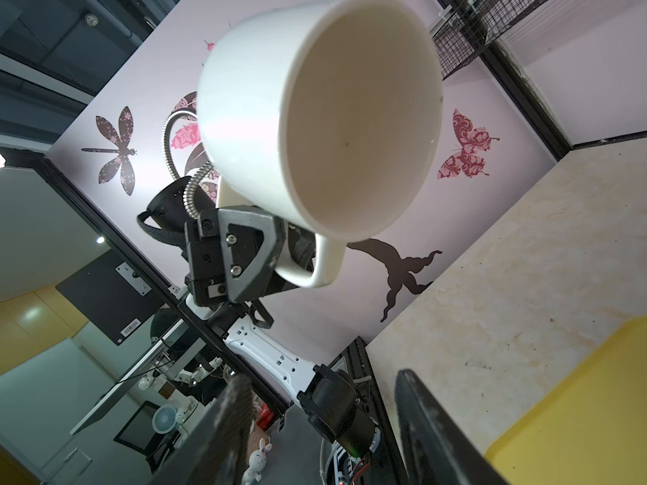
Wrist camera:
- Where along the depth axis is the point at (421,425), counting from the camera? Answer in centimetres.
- 7.5 cm
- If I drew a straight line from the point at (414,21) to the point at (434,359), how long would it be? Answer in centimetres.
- 54.1 cm
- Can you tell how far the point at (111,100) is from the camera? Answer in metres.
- 0.684 m
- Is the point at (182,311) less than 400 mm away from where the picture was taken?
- no
